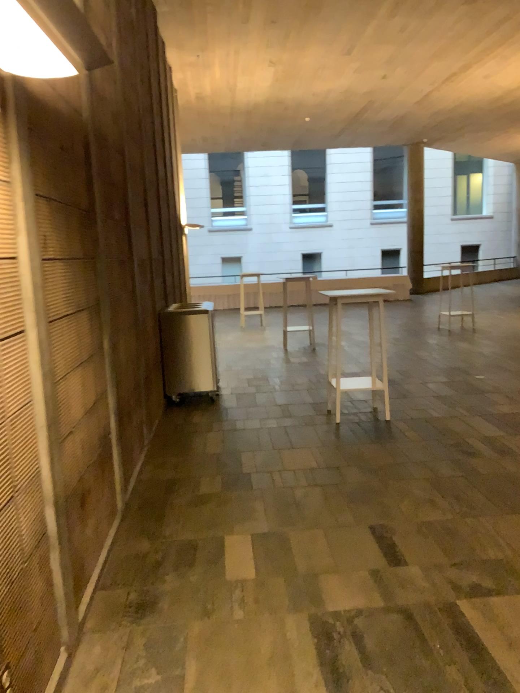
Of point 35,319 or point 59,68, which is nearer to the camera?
point 59,68

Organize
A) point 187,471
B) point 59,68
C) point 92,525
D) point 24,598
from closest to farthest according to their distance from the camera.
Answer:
point 59,68, point 24,598, point 92,525, point 187,471

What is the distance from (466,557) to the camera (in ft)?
9.42

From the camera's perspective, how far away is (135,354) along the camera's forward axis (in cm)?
455

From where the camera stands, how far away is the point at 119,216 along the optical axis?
4.06m

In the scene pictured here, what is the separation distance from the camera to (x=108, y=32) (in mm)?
1575

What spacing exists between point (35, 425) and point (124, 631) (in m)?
1.05

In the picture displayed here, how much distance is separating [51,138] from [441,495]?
294cm

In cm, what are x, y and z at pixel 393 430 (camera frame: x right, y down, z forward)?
(113, 77, 488)

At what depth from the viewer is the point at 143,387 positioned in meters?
4.80

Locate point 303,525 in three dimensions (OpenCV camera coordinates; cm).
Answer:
(25, 107, 331)

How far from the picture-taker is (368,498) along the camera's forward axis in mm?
3623

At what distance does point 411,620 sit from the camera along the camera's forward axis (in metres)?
2.43

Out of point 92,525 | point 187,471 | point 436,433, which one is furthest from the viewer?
point 436,433

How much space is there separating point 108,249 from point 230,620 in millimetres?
2243

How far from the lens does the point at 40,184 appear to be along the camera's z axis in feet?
7.48

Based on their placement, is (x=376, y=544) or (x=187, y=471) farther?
(x=187, y=471)

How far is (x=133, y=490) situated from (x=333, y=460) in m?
1.46

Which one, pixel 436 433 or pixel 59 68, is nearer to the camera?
pixel 59 68

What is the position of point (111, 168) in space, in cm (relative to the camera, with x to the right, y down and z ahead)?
(-95, -110, 374)

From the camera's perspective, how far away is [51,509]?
84.2 inches

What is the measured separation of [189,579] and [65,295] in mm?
1484

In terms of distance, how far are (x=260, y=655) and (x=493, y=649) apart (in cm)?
90
